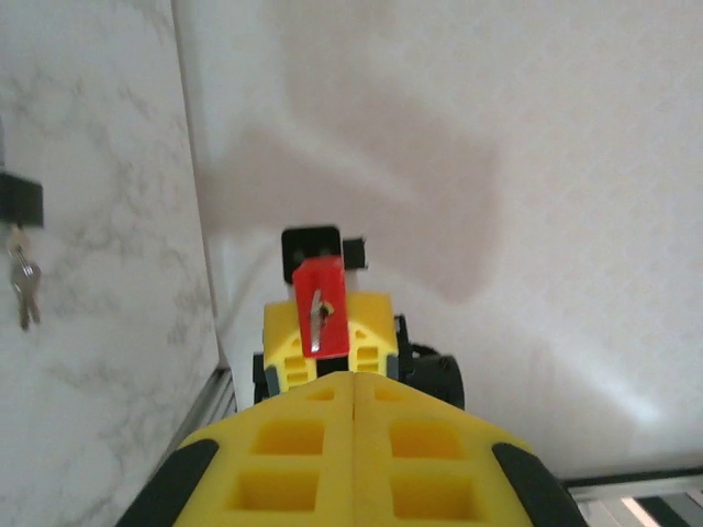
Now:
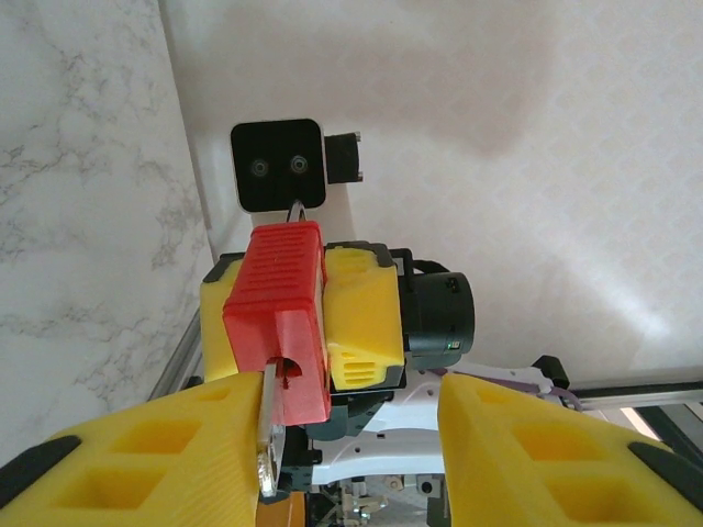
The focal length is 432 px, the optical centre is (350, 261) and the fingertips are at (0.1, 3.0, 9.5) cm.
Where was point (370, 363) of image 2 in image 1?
[375, 350]
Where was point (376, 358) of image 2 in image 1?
[379, 343]
